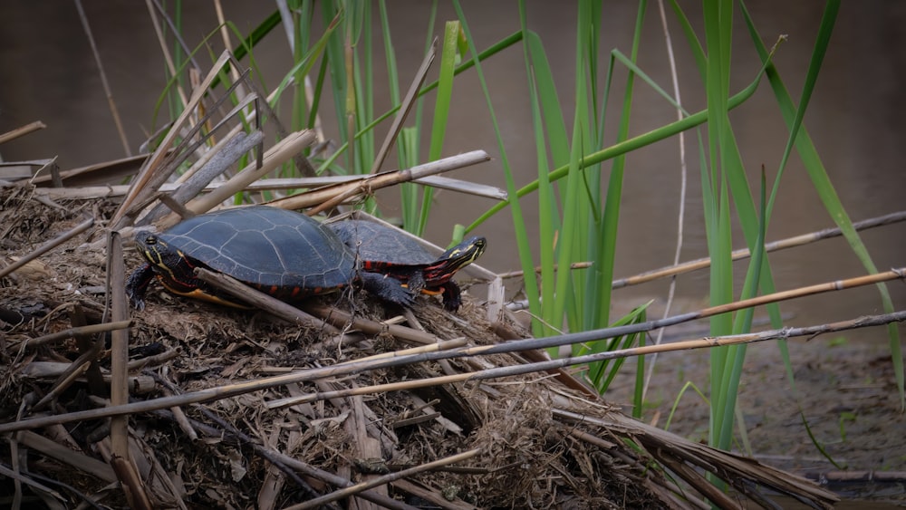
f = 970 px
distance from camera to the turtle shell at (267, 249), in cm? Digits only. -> 68.0
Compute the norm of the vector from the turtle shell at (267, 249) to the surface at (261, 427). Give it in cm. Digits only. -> 14.6
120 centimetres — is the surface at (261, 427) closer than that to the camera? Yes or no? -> yes
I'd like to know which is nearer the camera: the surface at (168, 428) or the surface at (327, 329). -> surface at (168, 428)
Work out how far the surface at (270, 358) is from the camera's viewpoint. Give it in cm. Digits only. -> 63.2
